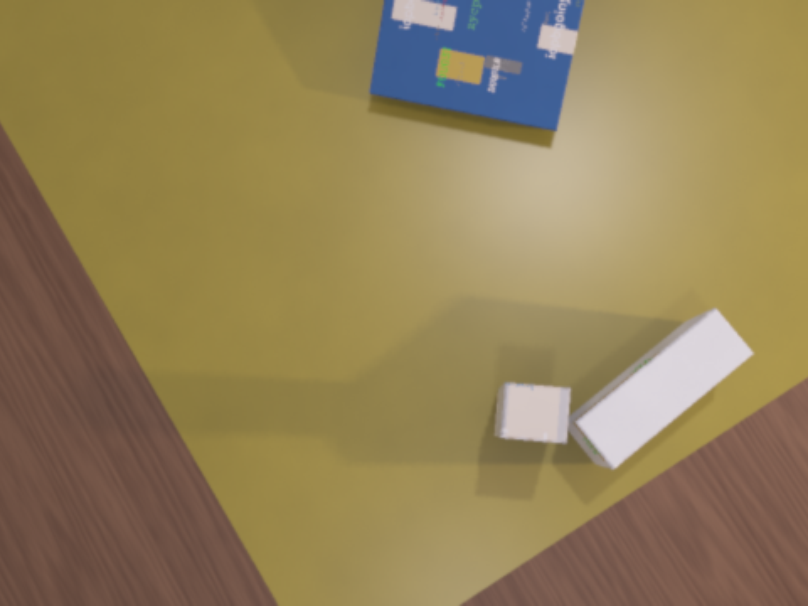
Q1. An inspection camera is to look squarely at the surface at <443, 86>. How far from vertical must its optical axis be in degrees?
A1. 21

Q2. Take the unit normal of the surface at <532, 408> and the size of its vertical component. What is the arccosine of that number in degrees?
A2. 0

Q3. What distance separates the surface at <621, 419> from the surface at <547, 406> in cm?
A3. 3.5

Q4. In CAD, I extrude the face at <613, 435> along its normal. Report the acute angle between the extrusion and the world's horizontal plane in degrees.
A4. 90

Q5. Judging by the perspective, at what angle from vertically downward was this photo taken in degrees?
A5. 9

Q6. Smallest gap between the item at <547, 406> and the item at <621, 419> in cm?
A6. 0.5

